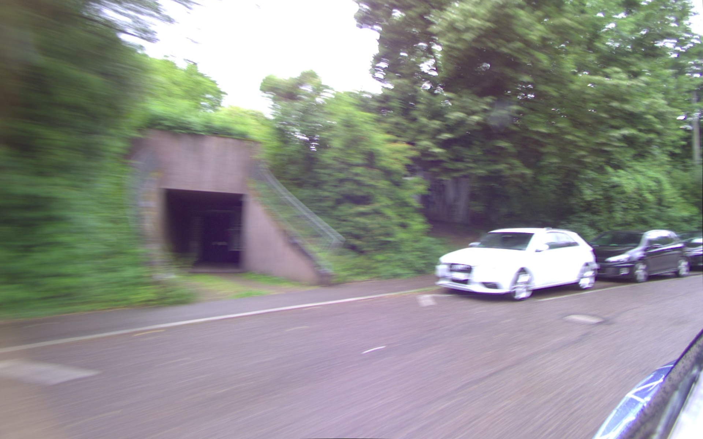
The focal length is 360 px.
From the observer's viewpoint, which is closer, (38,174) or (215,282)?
(38,174)

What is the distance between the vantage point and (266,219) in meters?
12.4

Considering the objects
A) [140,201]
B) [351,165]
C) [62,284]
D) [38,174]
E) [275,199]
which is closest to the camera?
[62,284]

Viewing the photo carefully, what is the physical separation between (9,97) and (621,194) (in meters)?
21.2

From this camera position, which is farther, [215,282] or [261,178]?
[261,178]

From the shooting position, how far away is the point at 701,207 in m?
19.1

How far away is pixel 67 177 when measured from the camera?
5.88 meters

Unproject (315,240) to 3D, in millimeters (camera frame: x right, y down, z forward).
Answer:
(-997, 772, 11501)

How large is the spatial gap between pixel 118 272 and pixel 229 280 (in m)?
5.03

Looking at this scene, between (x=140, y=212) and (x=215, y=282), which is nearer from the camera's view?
(x=140, y=212)

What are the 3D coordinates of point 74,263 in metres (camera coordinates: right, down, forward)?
(-4.40, 0.75, 5.87)

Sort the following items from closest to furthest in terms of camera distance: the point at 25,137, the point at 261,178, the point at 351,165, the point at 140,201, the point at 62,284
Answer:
1. the point at 62,284
2. the point at 25,137
3. the point at 140,201
4. the point at 351,165
5. the point at 261,178

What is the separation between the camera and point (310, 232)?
38.5ft

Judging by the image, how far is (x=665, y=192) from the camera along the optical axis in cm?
1775

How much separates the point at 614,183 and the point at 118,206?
20.3 meters

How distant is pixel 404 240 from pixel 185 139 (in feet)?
34.9

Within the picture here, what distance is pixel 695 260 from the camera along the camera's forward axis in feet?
41.9

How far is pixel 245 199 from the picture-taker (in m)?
16.4

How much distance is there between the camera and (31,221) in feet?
18.6

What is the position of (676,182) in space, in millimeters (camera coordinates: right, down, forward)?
(18515, -1788, 20439)

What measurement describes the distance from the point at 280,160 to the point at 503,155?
835 cm

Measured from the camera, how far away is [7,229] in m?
5.45

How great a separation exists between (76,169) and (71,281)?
6.23ft
